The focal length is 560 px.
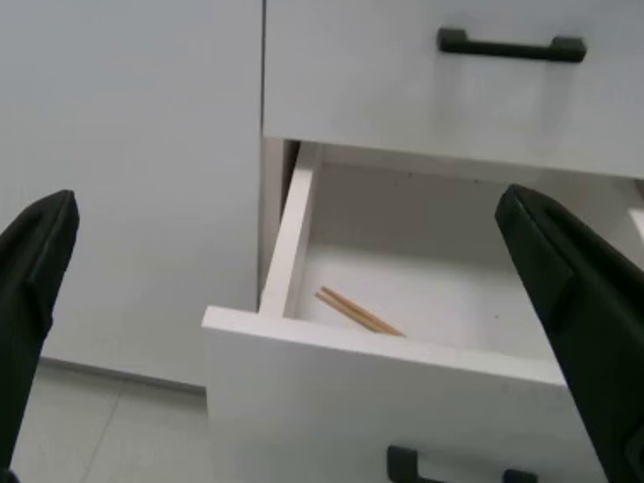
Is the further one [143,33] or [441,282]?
[441,282]

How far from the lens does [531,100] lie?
460 mm

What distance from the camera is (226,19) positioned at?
0.43m

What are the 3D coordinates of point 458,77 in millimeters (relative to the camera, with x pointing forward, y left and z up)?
(451, -105, 129)

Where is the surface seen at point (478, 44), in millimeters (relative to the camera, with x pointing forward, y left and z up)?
(415, -111, 142)

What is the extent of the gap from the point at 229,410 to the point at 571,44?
0.36 meters

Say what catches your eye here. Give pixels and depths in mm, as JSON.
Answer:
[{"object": "drawer", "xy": [392, 387], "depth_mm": 360}]

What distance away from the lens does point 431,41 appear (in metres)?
0.43

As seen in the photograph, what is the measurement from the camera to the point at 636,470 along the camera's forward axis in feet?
0.30

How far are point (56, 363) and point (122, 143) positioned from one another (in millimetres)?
504

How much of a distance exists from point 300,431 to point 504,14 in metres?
0.34

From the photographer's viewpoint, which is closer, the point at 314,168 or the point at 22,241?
the point at 22,241

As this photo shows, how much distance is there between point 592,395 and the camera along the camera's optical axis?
4.08 inches

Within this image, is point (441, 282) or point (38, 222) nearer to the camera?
point (38, 222)

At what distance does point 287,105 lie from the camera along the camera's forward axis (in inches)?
18.81

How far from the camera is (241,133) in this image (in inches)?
19.61

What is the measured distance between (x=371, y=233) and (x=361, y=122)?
210 mm

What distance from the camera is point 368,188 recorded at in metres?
0.72
